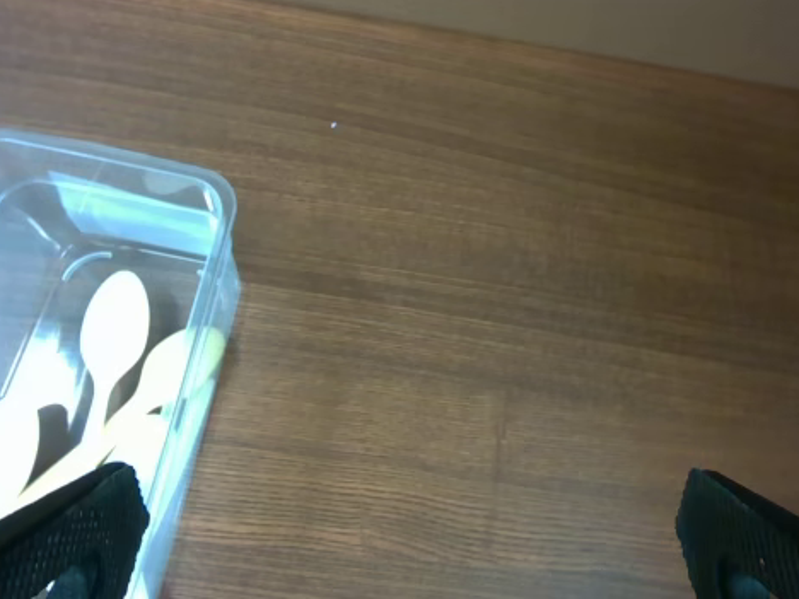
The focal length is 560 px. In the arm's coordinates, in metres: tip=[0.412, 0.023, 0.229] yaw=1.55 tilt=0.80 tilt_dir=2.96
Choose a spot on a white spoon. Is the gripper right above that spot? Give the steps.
White spoon: pixel (116, 314)
Spot straight below the gripper: (342, 497)
Gap right in the image ≈ -0.134 m
Gap up in the image ≈ 0.095 m
Image right, in the arm's axes = (cos(yaw), sin(yaw)) = (cos(1.55), sin(1.55)) = (0.021, 1.000)
Image up, in the arm's axes = (-sin(yaw), cos(yaw)) = (-1.000, 0.021)
Move = gap right × image right + gap up × image up = -0.134 × (0.021, 1.000) + 0.095 × (-1.000, 0.021) = (-0.098, -0.132) m
Goal = tip + move = (0.412, 0.023) + (-0.098, -0.132) = (0.314, -0.109) m
Length of the move = √((-0.098)² + (-0.132)²) = 0.164 m
Lined up (within 0.02 m)? 0.164 ≥ 0.02, so no
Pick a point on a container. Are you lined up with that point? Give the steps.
Container: pixel (70, 212)
Spot straight below the gripper: (342, 497)
Gap right in the image ≈ -0.164 m
Gap up in the image ≈ 0.150 m
Image right, in the arm's axes = (cos(yaw), sin(yaw)) = (cos(1.55), sin(1.55)) = (0.021, 1.000)
Image up, in the arm's axes = (-sin(yaw), cos(yaw)) = (-1.000, 0.021)
Move = gap right × image right + gap up × image up = -0.164 × (0.021, 1.000) + 0.150 × (-1.000, 0.021) = (-0.153, -0.161) m
Goal = tip + move = (0.412, 0.023) + (-0.153, -0.161) = (0.259, -0.138) m
Length of the move = √((-0.153)² + (-0.161)²) = 0.222 m
Lined up (within 0.02 m)? 0.222 ≥ 0.02, so no
